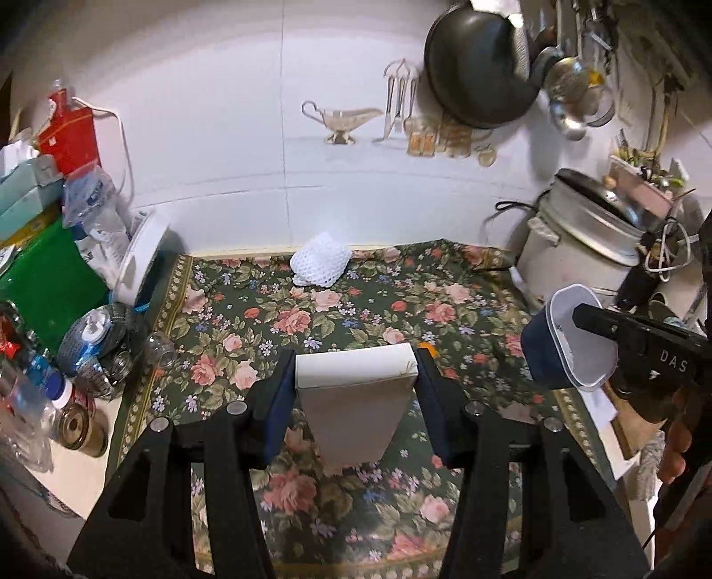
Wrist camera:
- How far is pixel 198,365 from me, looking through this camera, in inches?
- 13.9in
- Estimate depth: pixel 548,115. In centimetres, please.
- 36.1cm
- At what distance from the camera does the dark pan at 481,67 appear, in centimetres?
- 26.0cm
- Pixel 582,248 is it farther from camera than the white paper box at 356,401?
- yes
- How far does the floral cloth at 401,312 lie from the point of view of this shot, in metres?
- 0.463m
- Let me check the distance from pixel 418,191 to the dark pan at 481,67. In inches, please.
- 10.1in
